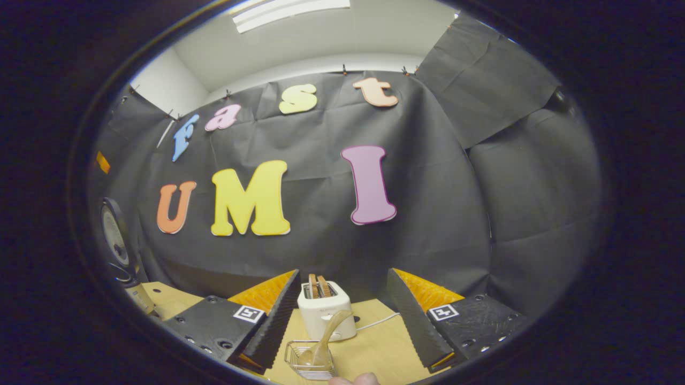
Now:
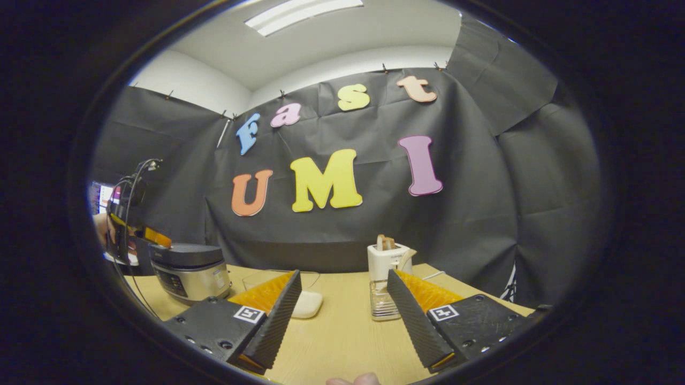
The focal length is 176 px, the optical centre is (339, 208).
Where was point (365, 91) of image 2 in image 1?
[314, 92]
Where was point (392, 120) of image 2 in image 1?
[339, 126]
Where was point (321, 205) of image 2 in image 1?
[241, 230]
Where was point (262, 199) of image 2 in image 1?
[183, 216]
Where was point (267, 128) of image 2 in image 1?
[202, 131]
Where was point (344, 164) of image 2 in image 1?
[270, 180]
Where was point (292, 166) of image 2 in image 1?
[214, 178]
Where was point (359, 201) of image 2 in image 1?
[286, 229]
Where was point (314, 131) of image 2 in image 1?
[245, 137]
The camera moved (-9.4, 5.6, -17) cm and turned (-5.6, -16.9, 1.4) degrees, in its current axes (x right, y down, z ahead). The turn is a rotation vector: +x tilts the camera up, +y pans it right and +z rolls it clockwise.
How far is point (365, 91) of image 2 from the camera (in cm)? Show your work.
Match in image 1: (314, 92)
Lens distortion: too large to triangulate
Depth by eye ≈ 84.1 cm
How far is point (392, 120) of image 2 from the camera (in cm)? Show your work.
Match in image 1: (339, 126)
Lens distortion: too large to triangulate
Depth by eye ≈ 76.5 cm
